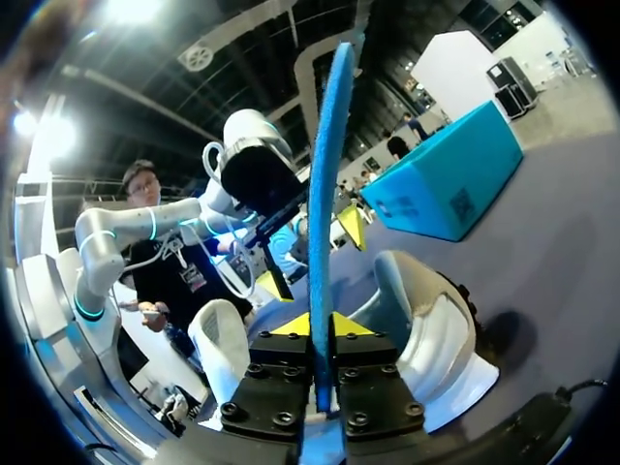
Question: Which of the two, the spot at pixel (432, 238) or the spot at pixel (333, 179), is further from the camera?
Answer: The spot at pixel (432, 238)

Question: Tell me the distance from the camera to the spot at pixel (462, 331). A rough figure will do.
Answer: 8 cm

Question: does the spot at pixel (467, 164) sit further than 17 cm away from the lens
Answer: Yes

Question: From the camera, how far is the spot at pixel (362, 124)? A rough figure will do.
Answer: 675 cm

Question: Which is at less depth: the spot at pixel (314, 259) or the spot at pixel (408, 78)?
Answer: The spot at pixel (314, 259)

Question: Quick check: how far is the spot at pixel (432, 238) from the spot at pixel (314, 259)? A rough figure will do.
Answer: 33 cm

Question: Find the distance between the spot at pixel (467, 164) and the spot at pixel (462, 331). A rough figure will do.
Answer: 28 cm

